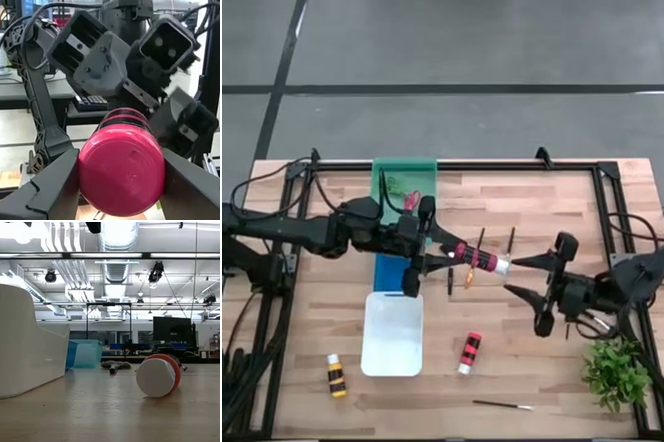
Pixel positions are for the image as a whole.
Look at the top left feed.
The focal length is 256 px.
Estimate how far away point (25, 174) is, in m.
0.683
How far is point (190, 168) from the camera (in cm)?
8.4
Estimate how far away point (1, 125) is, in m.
3.352
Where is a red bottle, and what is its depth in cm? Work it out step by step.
Location: (122, 166)
Edges: (79, 163), (163, 160)
Size in the image = sqrt((163 - 79)^2 + (163 - 160)^2) = 84 px
Real size ≈ 3.0 cm
Distance from the camera = focal length * real size / size in the image = 256 * 3.0 / 84 = 9.1 cm
